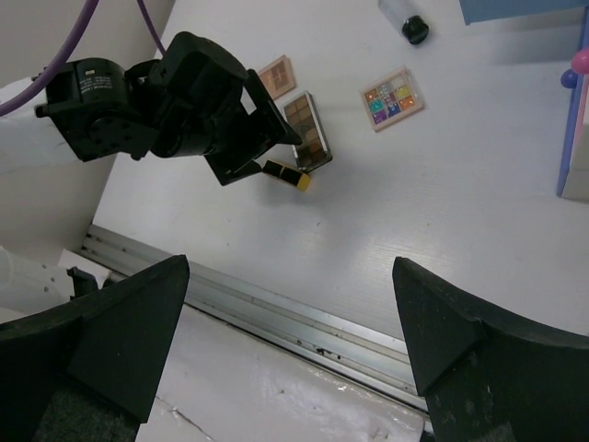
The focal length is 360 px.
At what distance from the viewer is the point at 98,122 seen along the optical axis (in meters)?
0.292

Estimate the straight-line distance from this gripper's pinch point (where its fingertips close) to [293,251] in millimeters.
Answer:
363

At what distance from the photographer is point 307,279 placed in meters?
0.489

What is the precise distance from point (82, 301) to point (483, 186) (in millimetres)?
412

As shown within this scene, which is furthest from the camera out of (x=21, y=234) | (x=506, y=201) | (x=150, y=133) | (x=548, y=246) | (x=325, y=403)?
(x=21, y=234)

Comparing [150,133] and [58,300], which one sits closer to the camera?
[150,133]

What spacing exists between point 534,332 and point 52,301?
0.556 meters

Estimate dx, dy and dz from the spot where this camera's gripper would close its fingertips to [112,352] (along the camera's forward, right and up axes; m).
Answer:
(-0.057, -0.043, -0.015)

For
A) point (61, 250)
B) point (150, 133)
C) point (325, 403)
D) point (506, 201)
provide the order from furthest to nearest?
point (61, 250) → point (325, 403) → point (506, 201) → point (150, 133)

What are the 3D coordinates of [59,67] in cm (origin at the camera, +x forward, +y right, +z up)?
(27.8, -19.0, 11.8)

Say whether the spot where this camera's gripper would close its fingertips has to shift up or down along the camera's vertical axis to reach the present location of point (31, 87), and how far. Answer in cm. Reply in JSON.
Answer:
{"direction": "up", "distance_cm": 12.0}

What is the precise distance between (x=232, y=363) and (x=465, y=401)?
1.542 ft

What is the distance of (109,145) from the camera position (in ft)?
1.042

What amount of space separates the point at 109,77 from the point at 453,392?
0.334m

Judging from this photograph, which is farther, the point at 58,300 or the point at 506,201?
the point at 58,300

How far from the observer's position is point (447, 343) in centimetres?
9.4

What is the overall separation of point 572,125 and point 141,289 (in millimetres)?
394

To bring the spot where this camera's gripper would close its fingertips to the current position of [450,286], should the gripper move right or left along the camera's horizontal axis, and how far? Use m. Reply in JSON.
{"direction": "right", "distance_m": 0.050}

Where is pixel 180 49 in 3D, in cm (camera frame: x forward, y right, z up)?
(30.7, -10.4, 14.5)

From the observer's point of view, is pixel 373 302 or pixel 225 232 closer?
pixel 373 302

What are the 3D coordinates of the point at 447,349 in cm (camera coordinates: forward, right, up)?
(9.4, 3.8, -3.4)

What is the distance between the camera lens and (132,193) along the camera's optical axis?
0.744m

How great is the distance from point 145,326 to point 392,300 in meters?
0.356

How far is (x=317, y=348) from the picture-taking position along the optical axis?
1.520 ft

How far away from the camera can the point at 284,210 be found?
1.758 feet

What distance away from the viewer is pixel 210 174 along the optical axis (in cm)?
63.6

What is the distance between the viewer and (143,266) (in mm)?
672
